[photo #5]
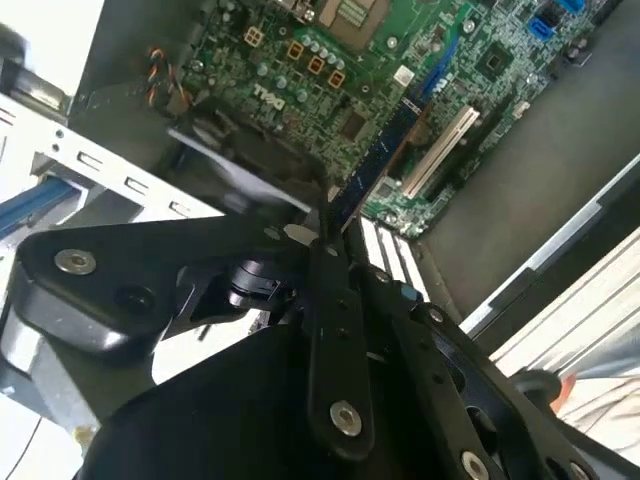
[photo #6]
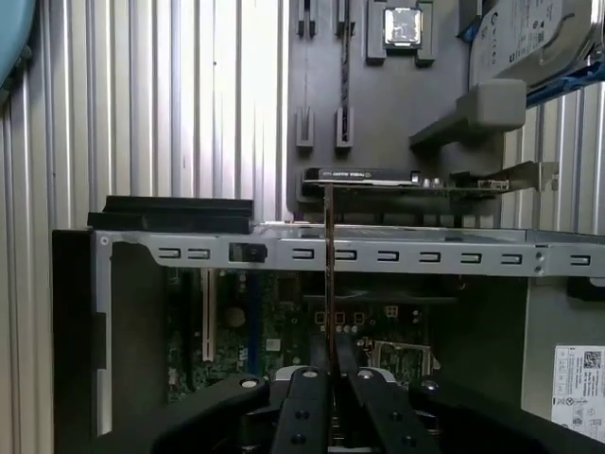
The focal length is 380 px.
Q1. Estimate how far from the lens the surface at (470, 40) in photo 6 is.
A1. Approximately 34.6 cm.

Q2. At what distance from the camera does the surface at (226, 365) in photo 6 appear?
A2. Approximately 35.7 cm.

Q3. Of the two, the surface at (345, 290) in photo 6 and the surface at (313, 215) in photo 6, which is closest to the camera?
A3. The surface at (345, 290) in photo 6.

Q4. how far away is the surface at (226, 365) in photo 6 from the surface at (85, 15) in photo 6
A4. Approximately 35.6 cm.

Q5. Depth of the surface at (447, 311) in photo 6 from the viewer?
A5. Approximately 32.5 cm.

